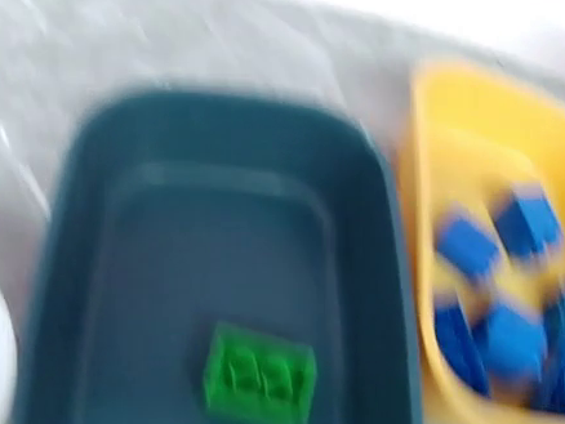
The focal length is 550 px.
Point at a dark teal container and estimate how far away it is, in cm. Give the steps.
Pixel: (58, 308)
Opposite edges: (29, 321), (412, 321)
Size in pixels = 412 - 29 = 383 px
Actual size: about 16.1 cm
Distance = focal length * actual size / size in pixels = 550 * 16.1 / 383 = 23.1 cm
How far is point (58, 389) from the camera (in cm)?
23.6
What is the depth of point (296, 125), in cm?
28.6
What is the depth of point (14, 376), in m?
0.197
